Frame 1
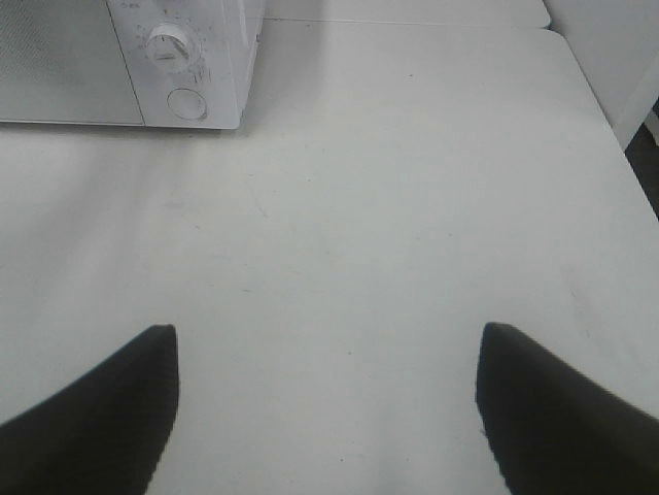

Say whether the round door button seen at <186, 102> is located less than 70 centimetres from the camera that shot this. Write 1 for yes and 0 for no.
1
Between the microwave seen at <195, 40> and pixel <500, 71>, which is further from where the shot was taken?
Pixel <500, 71>.
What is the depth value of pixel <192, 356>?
38.2 centimetres.
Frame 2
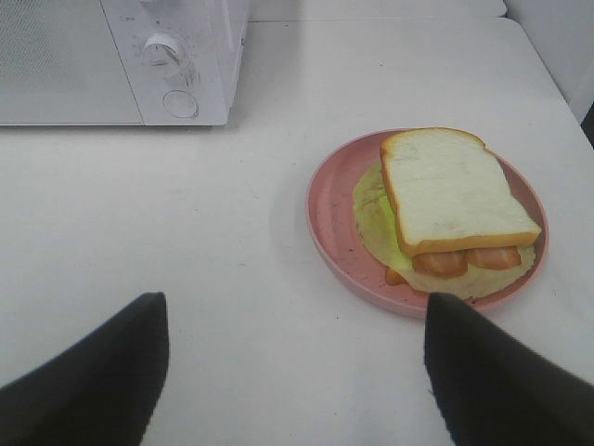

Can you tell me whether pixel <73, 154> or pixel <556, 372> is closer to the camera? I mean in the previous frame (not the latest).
Pixel <556, 372>.
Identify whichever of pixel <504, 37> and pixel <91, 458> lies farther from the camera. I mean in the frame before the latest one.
Pixel <504, 37>.
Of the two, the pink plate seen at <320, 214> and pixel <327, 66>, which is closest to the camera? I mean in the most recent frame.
The pink plate seen at <320, 214>.
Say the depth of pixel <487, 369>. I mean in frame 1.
11.5 centimetres.
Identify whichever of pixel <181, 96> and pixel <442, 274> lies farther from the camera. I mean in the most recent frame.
Pixel <181, 96>.
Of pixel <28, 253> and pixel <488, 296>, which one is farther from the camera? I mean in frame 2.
Pixel <28, 253>.
